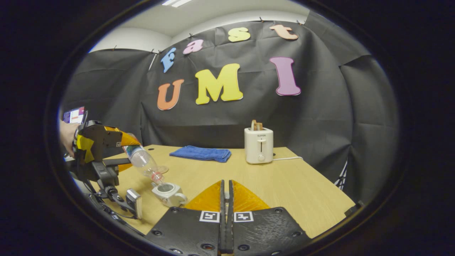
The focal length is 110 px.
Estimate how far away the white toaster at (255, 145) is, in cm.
48.2
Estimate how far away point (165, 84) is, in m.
0.92
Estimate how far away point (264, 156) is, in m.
0.47
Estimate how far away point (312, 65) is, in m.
0.46
